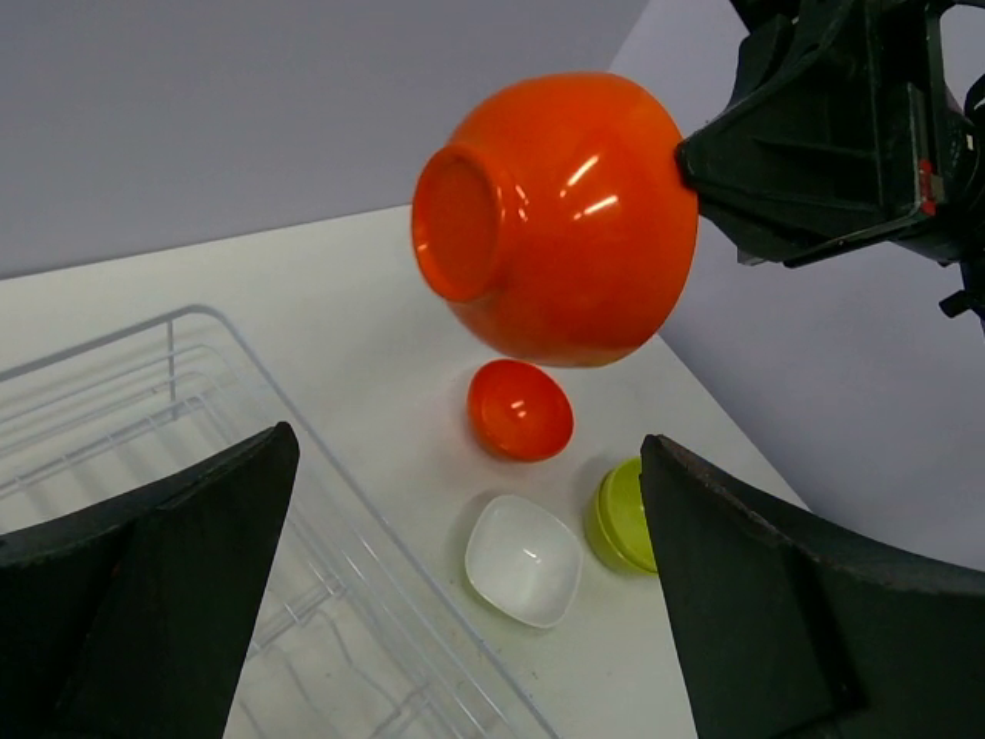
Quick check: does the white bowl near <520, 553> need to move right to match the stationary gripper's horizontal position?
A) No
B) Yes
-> A) No
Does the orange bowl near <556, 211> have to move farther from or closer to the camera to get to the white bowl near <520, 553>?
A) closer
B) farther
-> B) farther
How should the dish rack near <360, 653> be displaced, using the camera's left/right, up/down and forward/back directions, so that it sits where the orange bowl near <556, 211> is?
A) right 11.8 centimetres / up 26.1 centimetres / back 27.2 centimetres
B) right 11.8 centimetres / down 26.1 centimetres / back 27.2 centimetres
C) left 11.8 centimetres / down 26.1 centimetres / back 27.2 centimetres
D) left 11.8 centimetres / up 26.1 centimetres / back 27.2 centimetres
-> A) right 11.8 centimetres / up 26.1 centimetres / back 27.2 centimetres
